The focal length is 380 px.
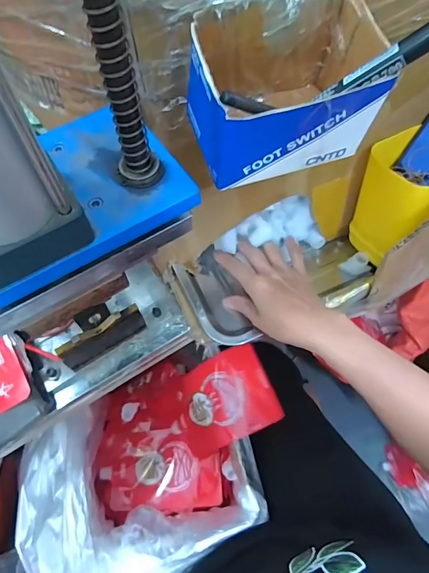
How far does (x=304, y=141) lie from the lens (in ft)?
0.878

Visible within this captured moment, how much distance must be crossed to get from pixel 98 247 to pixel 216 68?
161 millimetres

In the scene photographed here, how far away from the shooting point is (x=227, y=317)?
1.525 ft

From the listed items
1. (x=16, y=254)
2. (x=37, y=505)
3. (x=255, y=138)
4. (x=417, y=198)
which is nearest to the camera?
(x=16, y=254)

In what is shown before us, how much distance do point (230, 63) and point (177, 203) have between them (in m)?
0.116

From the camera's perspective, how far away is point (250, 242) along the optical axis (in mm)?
472

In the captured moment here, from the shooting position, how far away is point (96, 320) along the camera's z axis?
0.452 metres

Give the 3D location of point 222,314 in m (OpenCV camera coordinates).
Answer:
(0.009, 0.035, 0.467)

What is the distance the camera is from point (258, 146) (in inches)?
10.37

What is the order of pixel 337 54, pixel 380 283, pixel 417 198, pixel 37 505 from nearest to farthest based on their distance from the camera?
1. pixel 337 54
2. pixel 417 198
3. pixel 380 283
4. pixel 37 505

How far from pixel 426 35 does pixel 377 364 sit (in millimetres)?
263

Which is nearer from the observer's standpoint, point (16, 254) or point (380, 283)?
point (16, 254)

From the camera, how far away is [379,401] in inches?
14.42

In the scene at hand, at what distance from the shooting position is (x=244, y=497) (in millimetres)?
492

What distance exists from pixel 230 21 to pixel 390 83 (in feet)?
0.377

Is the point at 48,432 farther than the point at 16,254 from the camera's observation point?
Yes

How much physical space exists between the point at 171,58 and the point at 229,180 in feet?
0.328

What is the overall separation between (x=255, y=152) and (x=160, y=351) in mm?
284

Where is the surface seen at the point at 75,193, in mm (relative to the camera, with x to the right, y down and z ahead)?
(-99, -66, 268)

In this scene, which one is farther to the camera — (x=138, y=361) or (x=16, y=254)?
(x=138, y=361)

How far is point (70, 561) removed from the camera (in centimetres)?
40.4

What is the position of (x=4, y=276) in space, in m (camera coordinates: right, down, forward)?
(-0.131, -0.006, 0.233)

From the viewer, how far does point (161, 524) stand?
462 millimetres
